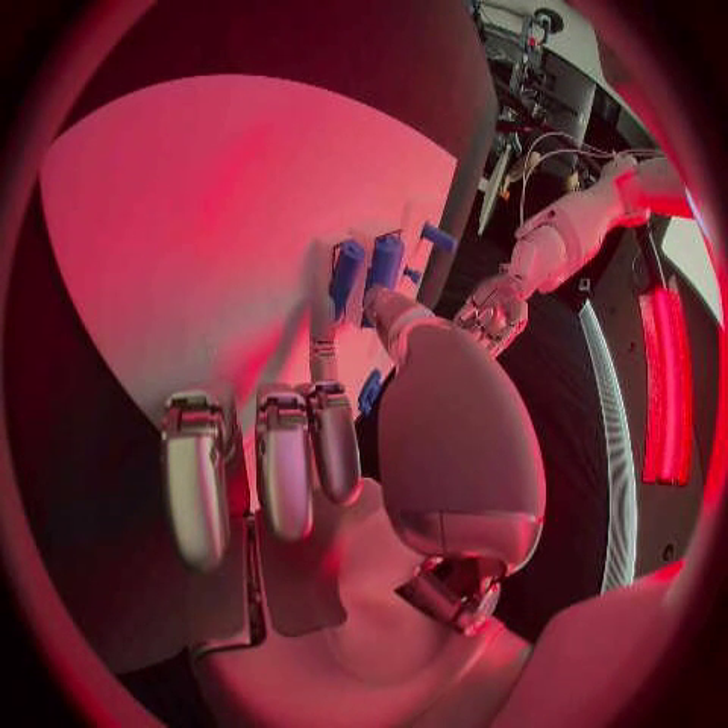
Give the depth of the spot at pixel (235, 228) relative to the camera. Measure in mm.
71
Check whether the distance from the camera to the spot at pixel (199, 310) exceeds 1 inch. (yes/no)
Yes
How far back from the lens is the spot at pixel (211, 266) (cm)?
7.0
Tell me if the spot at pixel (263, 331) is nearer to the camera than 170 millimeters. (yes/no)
Yes
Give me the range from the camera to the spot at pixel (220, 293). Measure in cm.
8.0
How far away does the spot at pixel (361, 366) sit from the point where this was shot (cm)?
29.1
